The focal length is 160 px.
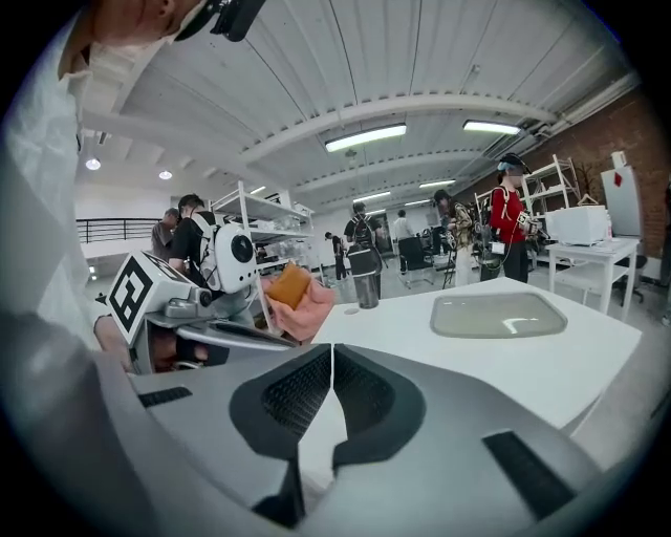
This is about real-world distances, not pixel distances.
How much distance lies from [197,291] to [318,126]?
255.5cm

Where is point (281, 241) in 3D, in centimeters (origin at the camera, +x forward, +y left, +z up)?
(275.2, 95.1, 44.9)

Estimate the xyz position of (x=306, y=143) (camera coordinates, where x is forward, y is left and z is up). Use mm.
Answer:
(2334, 483, 2148)

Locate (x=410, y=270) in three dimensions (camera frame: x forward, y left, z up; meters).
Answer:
(2.850, -1.442, -0.062)

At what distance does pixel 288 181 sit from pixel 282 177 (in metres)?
0.304

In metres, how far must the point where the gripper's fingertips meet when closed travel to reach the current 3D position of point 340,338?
0.373

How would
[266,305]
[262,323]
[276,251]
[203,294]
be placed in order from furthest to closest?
[276,251] > [262,323] > [266,305] > [203,294]

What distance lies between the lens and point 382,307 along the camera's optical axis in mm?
586

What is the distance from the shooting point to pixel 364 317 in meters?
0.545

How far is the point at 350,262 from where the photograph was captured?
1.969 ft

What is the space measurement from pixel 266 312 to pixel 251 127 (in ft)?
8.184

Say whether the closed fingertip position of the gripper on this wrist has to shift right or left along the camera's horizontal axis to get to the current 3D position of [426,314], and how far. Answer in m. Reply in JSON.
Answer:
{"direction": "right", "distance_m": 0.301}

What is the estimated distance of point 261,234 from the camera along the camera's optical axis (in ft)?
6.425

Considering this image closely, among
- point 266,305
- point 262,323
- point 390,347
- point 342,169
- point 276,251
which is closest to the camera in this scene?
point 390,347

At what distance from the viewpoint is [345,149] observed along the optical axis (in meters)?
2.730

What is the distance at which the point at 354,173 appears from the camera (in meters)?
3.647

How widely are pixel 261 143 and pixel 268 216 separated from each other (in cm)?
123.8

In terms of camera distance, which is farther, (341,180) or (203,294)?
(341,180)

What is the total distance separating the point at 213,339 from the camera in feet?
0.339

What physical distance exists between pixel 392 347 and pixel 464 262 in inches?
90.45

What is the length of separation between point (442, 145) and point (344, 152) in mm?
2313

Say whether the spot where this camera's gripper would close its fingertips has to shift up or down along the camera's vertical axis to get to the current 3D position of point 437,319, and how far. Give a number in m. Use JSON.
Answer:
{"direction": "down", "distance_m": 0.098}

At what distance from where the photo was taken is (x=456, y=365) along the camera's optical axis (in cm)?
23.3

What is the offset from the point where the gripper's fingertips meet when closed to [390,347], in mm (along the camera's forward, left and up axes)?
(245, -143, -144)

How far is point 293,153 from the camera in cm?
255.7

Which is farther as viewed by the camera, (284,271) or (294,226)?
(294,226)
